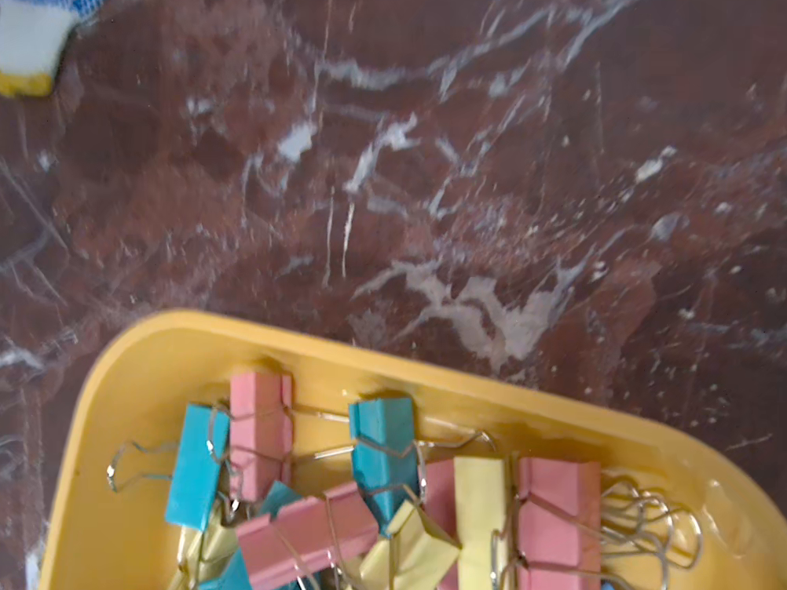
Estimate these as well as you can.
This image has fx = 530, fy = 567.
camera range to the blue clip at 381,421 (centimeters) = 20.9
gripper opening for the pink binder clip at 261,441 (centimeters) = 2.7
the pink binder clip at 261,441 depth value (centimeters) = 22.3
